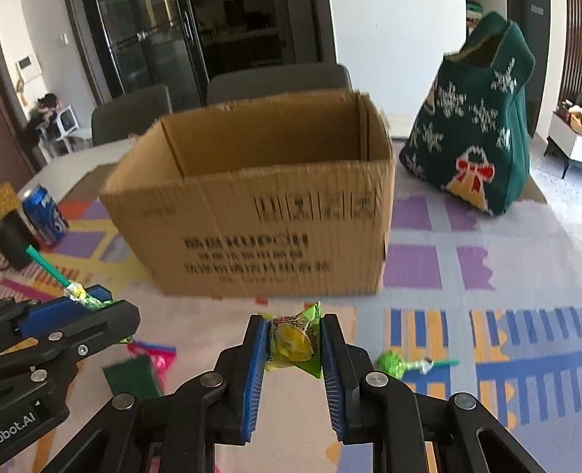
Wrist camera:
Question: Please tell me the depth of the spot at <89, 51> as seen from the camera. Answer in millimetres. Use a full sentence.
Answer: The camera is separated from the spot at <89, 51> by 1287 mm.

Question: Need to know the nearer one: the spot at <224, 453> or the spot at <424, 94>. Use a full sentence.
Answer: Of the spot at <224, 453> and the spot at <424, 94>, the one in front from the camera's view is the spot at <224, 453>.

Question: What depth would a depth sensor at the camera report for the spot at <312, 35>? Answer in millimetres. Use a full sentence.
Answer: From the lens, the spot at <312, 35> is about 1222 mm away.

Question: Which is nearer to us in this shot, the spot at <96, 136> or the spot at <291, 25>? Use a full sentence.
Answer: Of the two, the spot at <96, 136> and the spot at <291, 25>, the one nearest the camera is the spot at <96, 136>.

Question: In three-dimensional space, how far apart are the spot at <291, 25> and the spot at <424, 94>? Answer in millimetres. Use a full sentence.
Answer: From the spot at <291, 25> to the spot at <424, 94> it is 751 mm.

